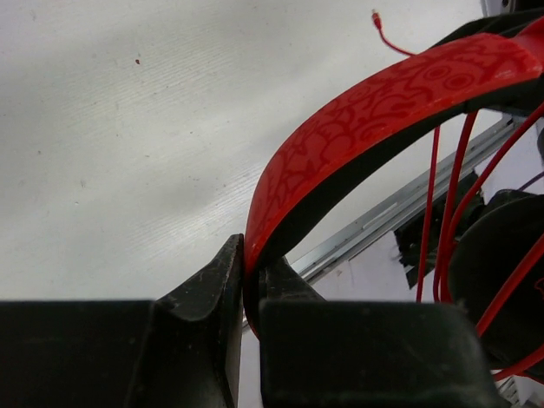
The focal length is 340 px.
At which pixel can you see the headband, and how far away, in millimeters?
(370, 108), 93 millimeters

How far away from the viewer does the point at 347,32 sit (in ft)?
1.45

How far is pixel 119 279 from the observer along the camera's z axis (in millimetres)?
352

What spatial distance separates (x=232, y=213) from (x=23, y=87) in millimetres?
232

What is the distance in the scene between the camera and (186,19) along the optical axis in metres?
0.35

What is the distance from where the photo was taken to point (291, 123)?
421mm

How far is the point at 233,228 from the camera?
404 mm

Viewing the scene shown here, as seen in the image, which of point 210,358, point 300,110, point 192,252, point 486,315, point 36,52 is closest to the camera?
point 210,358

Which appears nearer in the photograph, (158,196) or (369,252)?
(158,196)

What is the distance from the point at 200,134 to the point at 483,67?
12.52 inches

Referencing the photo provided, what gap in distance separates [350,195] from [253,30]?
243 mm

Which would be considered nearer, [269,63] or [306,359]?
[306,359]

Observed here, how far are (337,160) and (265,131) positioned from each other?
326 mm

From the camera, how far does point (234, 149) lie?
39.2 centimetres

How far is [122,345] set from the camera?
0.106 ft

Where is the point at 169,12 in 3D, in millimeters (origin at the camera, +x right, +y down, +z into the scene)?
(-104, -194, 343)

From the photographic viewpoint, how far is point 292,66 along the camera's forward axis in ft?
1.35

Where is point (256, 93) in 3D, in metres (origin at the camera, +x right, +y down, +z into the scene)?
(-0.018, -0.128, 0.395)
